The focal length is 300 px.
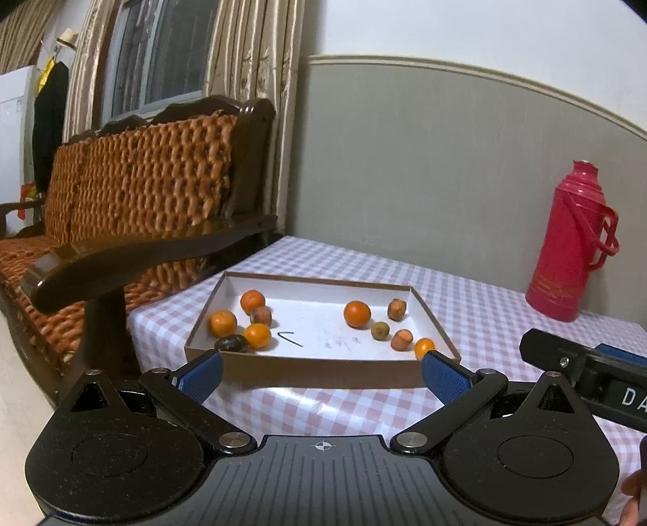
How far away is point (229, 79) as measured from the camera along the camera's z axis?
2.380ft

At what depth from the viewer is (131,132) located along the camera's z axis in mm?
860

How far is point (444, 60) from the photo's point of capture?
58.1cm

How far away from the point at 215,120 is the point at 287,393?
28.78 inches

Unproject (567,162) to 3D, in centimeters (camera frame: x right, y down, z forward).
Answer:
(61.5, -29.3, 53.5)

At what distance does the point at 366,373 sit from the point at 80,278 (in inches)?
15.76

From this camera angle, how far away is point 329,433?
0.303m

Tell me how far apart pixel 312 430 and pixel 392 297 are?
0.916 feet

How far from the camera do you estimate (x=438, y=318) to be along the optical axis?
0.510 metres

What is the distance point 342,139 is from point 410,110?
203 mm

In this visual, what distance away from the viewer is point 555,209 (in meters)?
0.516

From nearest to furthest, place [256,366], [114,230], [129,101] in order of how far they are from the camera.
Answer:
[256,366] → [114,230] → [129,101]

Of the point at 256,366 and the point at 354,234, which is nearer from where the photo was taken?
the point at 256,366

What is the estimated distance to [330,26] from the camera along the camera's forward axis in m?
0.667

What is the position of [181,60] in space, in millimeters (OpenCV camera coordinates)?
(-635, -972, 973)

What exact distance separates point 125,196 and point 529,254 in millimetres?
1256

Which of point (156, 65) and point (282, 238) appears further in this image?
point (156, 65)

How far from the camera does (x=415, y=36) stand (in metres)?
0.595

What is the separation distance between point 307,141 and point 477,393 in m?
0.845

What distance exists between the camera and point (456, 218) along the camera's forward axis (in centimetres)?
71.0

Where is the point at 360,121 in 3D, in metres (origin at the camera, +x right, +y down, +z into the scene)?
(0.097, -0.417, 0.726)

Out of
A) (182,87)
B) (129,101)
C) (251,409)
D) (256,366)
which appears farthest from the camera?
(129,101)

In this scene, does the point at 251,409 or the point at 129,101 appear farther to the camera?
the point at 129,101
